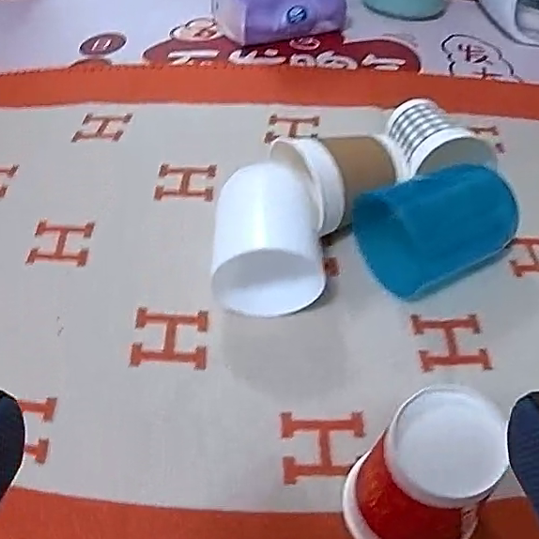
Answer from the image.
Input: If a robot mixed up left and right and fetched what it thought was the right one of the blue plastic cup and the purple tissue pack in this image, which would it bring, the blue plastic cup or the purple tissue pack?
Output: the purple tissue pack
Input: If the image's left-right axis were kept as is, which side of the blue plastic cup would the purple tissue pack be on: right or left?
Output: left
Input: If the purple tissue pack were perfectly sharp in this shot, would any blur on the blue plastic cup come from it being in front of the focus or behind the focus?
Output: in front of the focus
